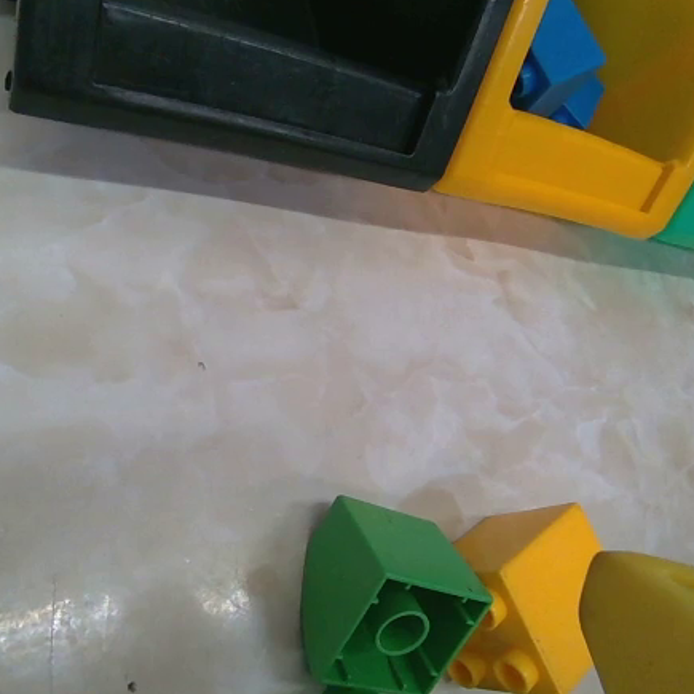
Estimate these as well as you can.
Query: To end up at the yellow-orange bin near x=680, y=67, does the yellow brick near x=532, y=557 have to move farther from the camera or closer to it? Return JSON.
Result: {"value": "farther"}
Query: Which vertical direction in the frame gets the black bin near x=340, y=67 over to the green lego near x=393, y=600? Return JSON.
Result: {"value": "down"}
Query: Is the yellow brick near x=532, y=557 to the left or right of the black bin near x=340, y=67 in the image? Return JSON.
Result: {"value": "right"}
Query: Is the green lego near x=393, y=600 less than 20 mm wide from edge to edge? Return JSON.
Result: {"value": false}
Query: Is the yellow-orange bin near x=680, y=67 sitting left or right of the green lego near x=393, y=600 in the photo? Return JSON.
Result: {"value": "right"}
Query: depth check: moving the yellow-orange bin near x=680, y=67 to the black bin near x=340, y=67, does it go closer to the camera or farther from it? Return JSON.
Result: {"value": "closer"}
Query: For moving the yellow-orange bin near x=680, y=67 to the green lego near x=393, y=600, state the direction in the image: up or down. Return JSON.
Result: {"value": "down"}
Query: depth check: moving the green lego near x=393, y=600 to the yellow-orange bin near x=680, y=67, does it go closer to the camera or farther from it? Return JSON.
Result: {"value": "farther"}
